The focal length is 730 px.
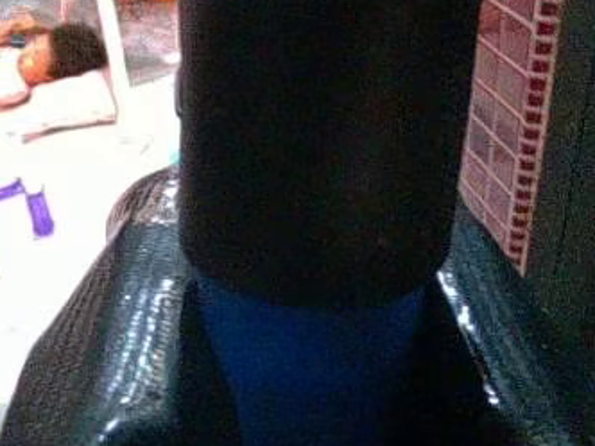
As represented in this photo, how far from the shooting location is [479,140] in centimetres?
86.7

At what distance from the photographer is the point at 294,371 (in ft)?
0.21

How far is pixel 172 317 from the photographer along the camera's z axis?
0.202ft

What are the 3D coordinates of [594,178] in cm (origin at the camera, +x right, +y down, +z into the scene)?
(31.4, -5.0, 81.8)

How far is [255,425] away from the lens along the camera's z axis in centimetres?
6.6

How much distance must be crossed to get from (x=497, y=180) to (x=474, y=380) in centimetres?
81.6

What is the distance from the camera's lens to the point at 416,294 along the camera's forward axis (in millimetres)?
65

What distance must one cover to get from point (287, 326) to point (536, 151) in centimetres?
76.9

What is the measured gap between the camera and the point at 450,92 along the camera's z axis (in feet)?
0.19

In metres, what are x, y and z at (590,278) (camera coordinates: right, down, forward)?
(0.343, 0.063, 0.918)

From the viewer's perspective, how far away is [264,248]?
0.189 feet

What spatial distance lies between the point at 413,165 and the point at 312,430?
0.03m

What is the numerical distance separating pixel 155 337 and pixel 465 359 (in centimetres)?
2.6

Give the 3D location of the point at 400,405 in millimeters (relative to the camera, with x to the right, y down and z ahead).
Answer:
(9, 16, 69)

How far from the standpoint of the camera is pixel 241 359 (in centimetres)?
6.3

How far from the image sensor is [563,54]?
709 mm
